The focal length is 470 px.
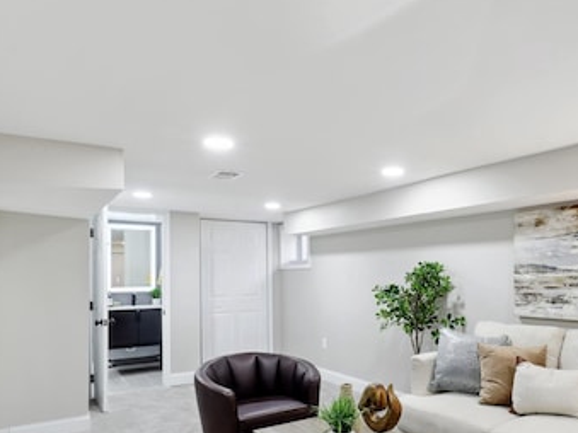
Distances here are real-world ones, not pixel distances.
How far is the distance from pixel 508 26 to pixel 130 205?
16.9 feet

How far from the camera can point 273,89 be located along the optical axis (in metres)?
2.25

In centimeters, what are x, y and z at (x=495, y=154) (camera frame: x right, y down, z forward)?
(144, -43, 312)

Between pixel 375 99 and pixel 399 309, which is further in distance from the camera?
pixel 399 309

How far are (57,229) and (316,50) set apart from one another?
11.1 ft

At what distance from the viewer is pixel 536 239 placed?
11.1 feet

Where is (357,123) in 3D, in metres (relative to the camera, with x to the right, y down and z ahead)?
(0.40, -0.51, 2.66)

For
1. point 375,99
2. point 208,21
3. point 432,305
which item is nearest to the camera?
point 208,21

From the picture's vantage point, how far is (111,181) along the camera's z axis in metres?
3.30

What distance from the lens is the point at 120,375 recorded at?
22.4 feet

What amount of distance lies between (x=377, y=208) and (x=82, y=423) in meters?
3.30

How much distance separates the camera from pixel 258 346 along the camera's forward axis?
6.87 meters

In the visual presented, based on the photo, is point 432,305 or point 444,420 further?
point 432,305

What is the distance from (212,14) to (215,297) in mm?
5344

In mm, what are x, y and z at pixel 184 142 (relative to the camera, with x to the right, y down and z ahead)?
(-609, -442, 3178)

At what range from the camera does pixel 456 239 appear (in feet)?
13.8

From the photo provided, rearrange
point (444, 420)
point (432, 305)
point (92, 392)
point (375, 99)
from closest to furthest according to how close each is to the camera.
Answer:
point (375, 99)
point (444, 420)
point (432, 305)
point (92, 392)

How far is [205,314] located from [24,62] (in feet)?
15.8

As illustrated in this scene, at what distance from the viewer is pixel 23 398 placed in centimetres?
421

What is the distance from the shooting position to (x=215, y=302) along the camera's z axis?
6646 millimetres

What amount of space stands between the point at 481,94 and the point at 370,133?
0.79 m

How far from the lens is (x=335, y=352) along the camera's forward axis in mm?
5779
